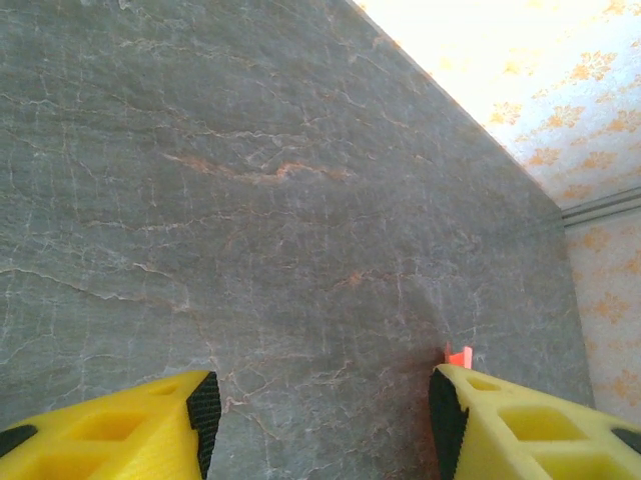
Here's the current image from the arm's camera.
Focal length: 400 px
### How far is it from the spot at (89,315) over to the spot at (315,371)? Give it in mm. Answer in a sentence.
The distance of the spot at (89,315) from the spot at (315,371) is about 161 mm.

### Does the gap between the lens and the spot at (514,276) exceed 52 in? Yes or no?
No

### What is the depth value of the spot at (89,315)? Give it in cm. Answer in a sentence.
The depth of the spot at (89,315) is 21.1 cm.

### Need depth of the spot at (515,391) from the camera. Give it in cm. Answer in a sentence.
The camera sees the spot at (515,391) at a depth of 7.4 cm.

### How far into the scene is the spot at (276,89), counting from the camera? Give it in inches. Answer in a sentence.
In camera coordinates, the spot at (276,89) has a depth of 13.9 in.

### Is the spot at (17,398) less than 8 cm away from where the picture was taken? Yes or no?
No

